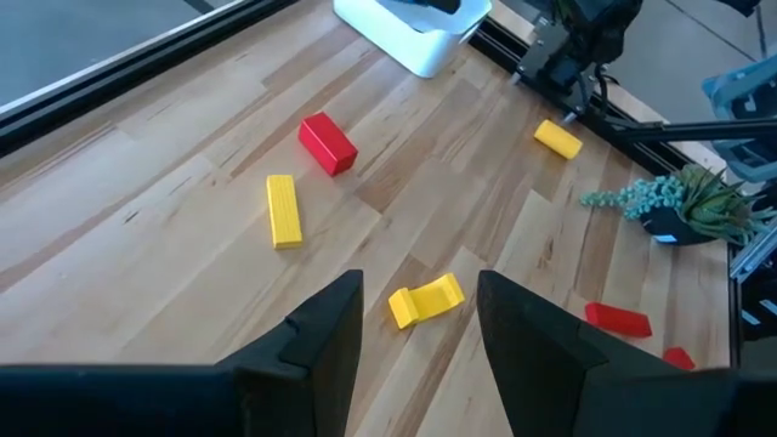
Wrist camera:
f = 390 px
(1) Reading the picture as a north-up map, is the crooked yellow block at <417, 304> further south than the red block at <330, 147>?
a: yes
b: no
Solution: a
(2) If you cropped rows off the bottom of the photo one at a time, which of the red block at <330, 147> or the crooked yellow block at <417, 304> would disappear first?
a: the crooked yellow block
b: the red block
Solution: a
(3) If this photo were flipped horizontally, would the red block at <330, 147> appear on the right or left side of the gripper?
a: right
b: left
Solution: a
